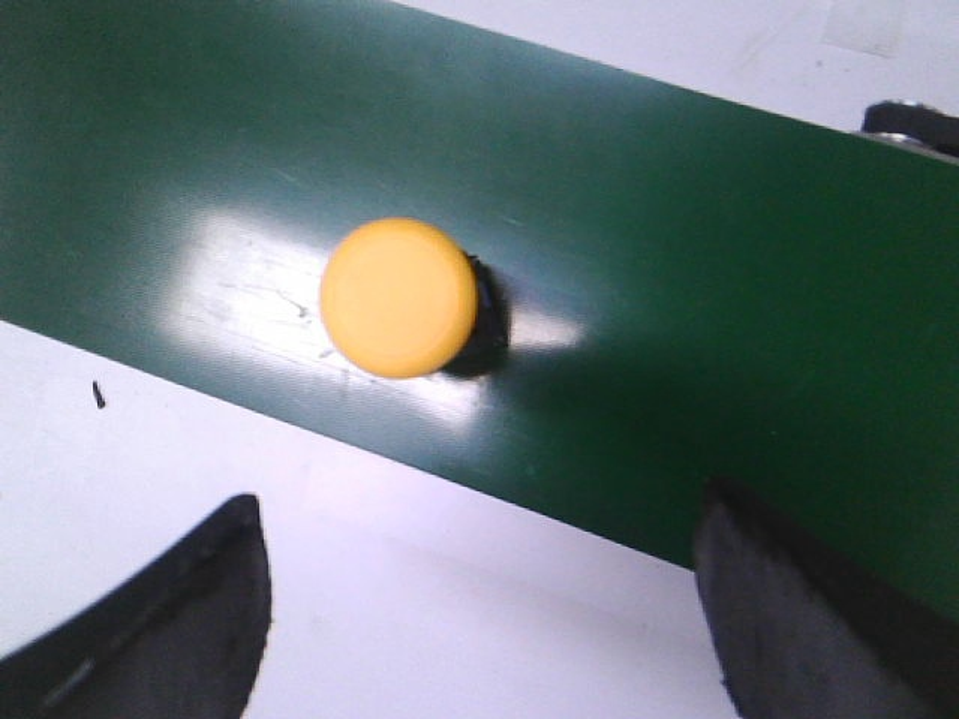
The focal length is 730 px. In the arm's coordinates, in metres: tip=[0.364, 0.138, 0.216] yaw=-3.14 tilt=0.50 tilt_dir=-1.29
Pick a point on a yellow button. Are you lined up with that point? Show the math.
Yellow button: at (397, 291)
Where the gripper would land: (543, 482)
Error right in the picture ≈ -0.015 m
Error up in the picture ≈ 0.042 m
Picture right, in the arm's axes = (cos(yaw), sin(yaw)) = (cos(-3.14), sin(-3.14)) = (-1.000, -0.002)
Picture up, in the arm's axes = (-sin(yaw), cos(yaw)) = (0.002, -1.000)
Move = error right × picture right + error up × picture up = -0.015 × (-1.000, -0.002) + 0.042 × (0.002, -1.000) = (0.015, -0.042) m
Goal = tip + move = (0.364, 0.138) + (0.015, -0.042) = (0.379, 0.096) m
Distance to move = √(0.015² + (-0.042)²) = 0.045 m
Lined up (within 0.02 m)? 0.045 ≥ 0.02, so no
